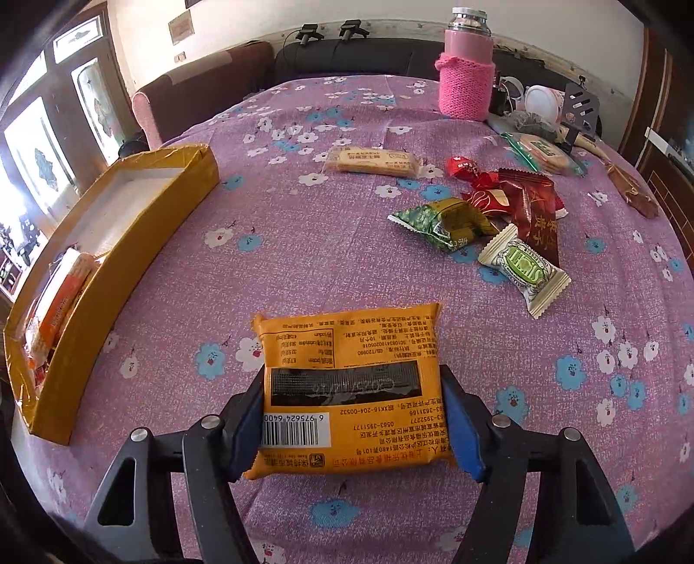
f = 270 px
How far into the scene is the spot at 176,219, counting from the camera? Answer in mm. approximately 195 millimetres
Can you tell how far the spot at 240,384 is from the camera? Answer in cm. approximately 12.7 centimetres
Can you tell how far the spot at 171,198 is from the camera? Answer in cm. approximately 17.9 centimetres
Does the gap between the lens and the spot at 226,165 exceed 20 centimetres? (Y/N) Y
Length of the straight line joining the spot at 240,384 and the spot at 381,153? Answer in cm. approximately 22.1 centimetres
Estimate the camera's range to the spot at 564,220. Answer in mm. approximately 178 millimetres
